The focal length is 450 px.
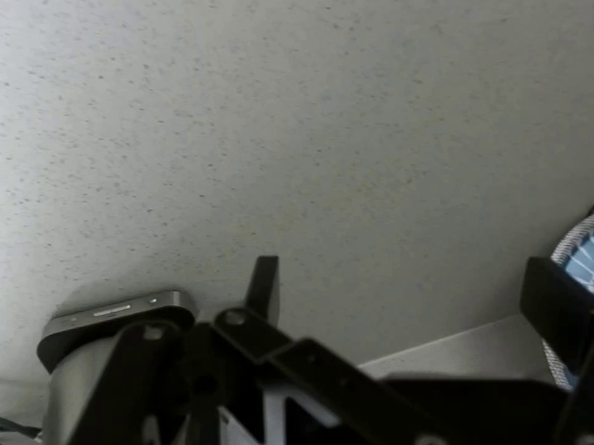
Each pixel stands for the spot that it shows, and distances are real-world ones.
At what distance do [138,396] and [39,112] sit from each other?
40.3cm

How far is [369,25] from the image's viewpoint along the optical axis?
44.0cm

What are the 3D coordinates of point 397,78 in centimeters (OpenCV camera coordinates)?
(10.6, -15.3, 47.6)

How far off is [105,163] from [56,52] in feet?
0.349

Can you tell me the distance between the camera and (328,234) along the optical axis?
1.862 ft

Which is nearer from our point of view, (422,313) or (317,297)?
(317,297)

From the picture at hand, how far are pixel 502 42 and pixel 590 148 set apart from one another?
8.94 inches

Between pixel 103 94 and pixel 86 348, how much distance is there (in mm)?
272

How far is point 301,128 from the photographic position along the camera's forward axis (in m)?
0.482

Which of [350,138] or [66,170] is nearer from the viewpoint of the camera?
[66,170]

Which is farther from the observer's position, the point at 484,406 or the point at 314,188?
the point at 314,188

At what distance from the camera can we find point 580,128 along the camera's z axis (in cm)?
57.2

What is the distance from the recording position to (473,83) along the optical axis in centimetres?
50.0

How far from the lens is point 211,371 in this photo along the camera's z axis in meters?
0.113

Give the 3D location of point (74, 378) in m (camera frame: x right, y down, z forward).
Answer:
(-0.228, 0.161, 0.475)

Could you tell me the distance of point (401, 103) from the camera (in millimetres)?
493

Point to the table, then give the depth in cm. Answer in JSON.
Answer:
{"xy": [310, 155], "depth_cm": 50.2}

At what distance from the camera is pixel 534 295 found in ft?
0.493
